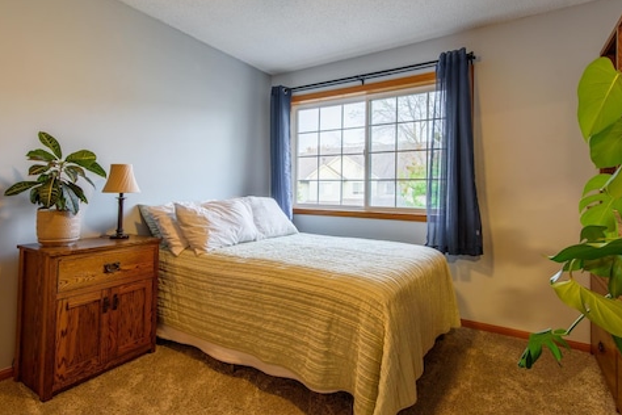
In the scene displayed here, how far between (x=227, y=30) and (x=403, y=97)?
5.63 ft

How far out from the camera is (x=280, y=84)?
3939 mm

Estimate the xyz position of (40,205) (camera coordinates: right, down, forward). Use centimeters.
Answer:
(-164, -1, 193)

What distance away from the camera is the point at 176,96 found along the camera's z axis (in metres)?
2.88

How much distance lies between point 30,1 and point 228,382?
259 centimetres

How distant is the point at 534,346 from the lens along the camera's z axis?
736 mm

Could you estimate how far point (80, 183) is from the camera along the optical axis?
7.39 feet

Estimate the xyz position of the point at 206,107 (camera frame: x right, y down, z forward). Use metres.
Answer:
(-1.00, -0.95, 3.18)

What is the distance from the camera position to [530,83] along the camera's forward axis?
9.15 ft

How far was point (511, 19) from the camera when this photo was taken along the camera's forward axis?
281 cm

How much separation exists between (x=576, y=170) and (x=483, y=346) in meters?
1.46

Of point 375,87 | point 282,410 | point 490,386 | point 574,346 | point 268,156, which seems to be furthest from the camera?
point 268,156

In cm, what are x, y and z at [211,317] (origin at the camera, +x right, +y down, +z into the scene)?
(-62, 68, 206)

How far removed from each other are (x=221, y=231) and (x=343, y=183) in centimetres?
162

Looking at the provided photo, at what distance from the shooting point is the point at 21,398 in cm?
166

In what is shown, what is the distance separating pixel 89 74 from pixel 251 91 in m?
1.74

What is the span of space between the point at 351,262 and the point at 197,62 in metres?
2.33

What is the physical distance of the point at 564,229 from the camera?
2.68 m

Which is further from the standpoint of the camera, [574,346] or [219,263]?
[574,346]

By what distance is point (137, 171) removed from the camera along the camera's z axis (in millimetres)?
2570

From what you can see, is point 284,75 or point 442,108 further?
point 284,75

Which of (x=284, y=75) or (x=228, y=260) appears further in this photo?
(x=284, y=75)

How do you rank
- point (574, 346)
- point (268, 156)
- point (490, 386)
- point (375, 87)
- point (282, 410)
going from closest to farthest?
point (282, 410) → point (490, 386) → point (574, 346) → point (375, 87) → point (268, 156)
